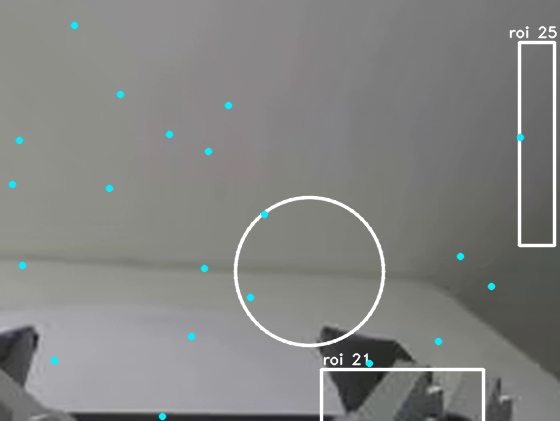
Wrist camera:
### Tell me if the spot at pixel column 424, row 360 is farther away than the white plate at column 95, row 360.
Yes.

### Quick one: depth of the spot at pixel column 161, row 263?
Depth: 66.5 cm.

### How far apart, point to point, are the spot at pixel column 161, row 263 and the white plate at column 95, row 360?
It's about 22.7 cm.

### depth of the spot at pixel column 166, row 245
I'd estimate 66.3 cm.

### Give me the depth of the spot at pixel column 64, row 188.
About 62.7 cm.

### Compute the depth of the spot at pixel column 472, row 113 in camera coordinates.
Around 70.0 cm.

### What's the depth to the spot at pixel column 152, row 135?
I'd estimate 63.4 cm.

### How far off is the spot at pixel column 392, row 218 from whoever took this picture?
The spot at pixel column 392, row 218 sits about 70.9 cm away.

